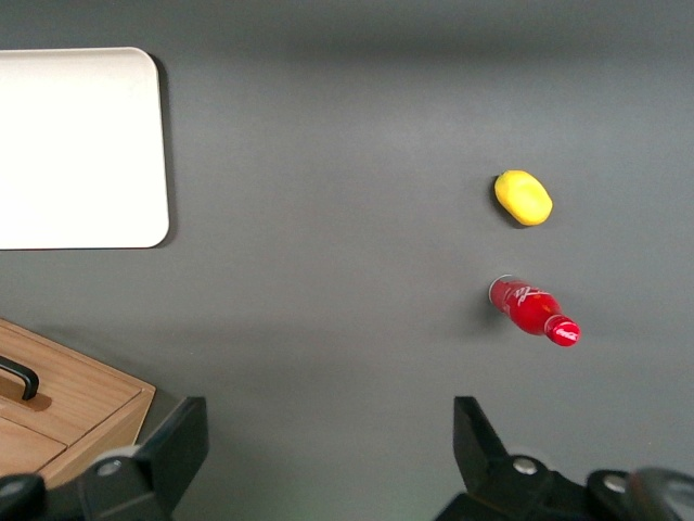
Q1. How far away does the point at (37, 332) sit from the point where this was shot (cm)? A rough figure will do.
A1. ~62 centimeters.

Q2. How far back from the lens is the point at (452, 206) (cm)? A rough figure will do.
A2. ~58 centimeters.

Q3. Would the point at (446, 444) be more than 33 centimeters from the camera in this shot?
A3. Yes.

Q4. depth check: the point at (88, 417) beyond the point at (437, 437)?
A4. No.

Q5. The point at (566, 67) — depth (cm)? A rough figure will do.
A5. ~55 centimeters.

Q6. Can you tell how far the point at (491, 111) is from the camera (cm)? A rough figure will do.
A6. ~56 centimeters.

